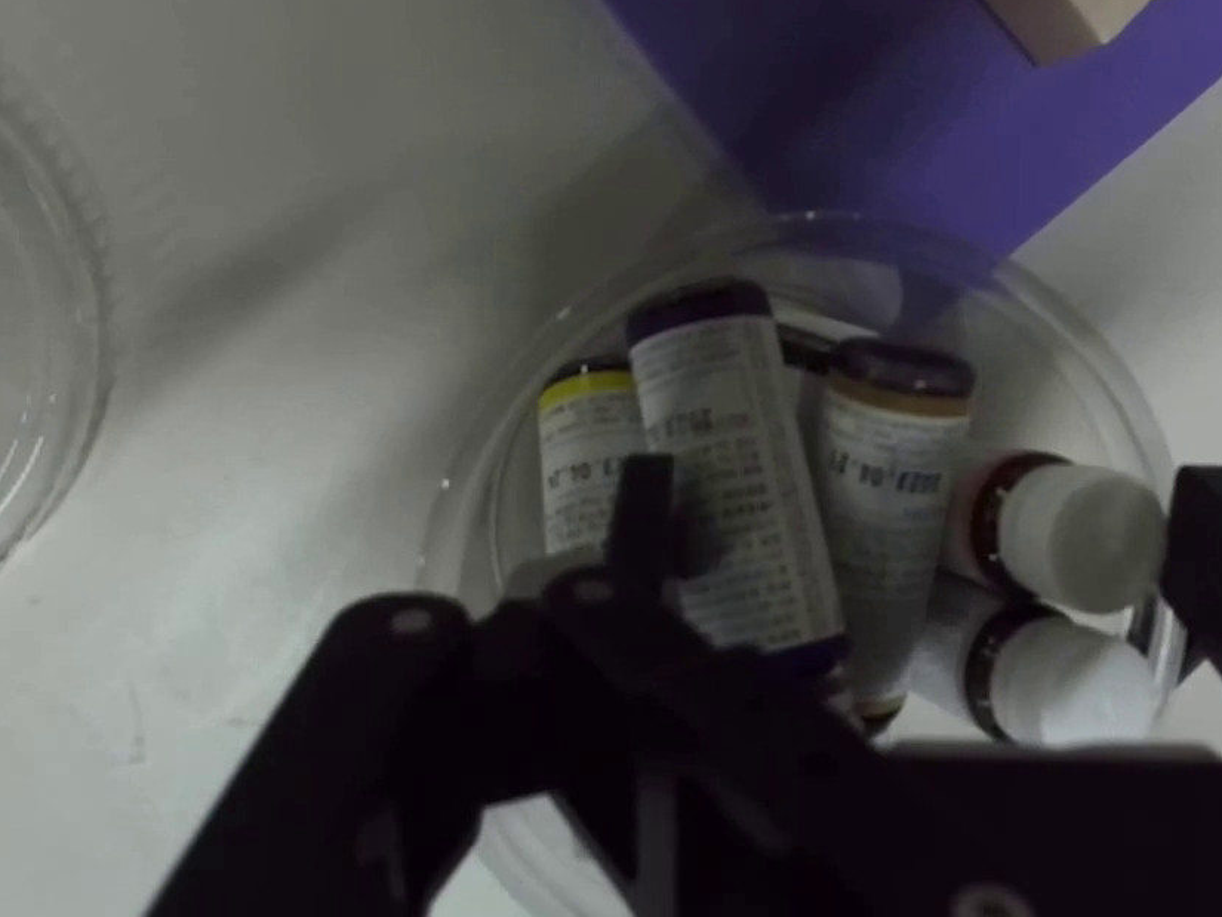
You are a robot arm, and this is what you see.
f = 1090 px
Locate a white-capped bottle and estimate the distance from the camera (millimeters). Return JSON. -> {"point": [1084, 537], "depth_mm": 163}
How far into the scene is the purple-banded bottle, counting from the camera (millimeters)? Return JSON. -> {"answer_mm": 162}
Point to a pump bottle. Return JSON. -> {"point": null}
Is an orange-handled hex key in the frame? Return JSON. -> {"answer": false}
